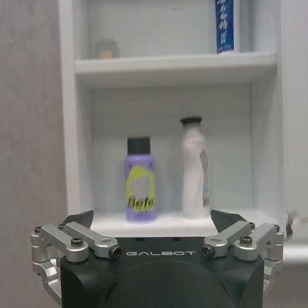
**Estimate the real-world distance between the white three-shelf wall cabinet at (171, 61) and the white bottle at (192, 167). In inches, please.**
6in

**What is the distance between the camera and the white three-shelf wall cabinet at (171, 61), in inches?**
13in

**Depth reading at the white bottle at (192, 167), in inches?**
14in

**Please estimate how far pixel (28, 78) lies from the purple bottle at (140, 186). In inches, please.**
10in

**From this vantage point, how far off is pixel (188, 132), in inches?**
15in

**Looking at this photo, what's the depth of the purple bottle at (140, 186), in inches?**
14in

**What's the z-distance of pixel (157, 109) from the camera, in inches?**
16in

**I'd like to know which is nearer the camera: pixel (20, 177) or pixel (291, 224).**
pixel (291, 224)

